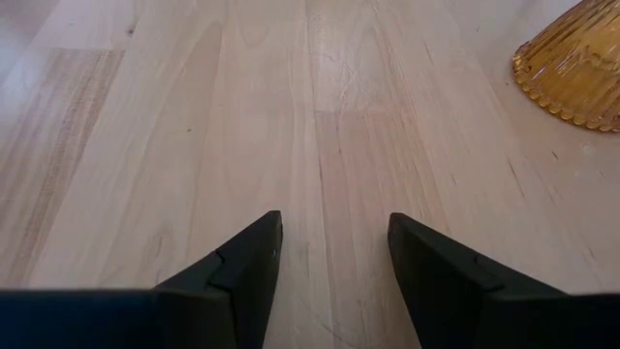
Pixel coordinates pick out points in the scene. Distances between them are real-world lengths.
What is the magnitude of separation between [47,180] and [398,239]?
0.421 feet

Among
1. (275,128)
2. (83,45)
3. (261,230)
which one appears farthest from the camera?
(83,45)

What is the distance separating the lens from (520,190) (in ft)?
0.42

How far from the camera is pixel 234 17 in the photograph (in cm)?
18.0

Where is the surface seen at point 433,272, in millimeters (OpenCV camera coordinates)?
(30, 24, 76)

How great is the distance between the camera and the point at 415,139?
14.0cm

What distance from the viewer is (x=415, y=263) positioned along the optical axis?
0.09 metres

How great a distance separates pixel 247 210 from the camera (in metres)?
0.12

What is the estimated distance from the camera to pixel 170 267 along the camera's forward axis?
10.4 centimetres

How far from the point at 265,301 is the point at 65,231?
0.08m

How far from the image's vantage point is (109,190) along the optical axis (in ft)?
0.39

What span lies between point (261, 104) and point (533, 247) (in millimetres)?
124

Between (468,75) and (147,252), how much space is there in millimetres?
170

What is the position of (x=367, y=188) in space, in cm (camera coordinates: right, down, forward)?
(2.3, 0.6, 12.5)

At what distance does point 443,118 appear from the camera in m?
0.15

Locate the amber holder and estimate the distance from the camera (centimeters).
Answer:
[573, 67], 14.7 centimeters

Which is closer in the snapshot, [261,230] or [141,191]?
[261,230]
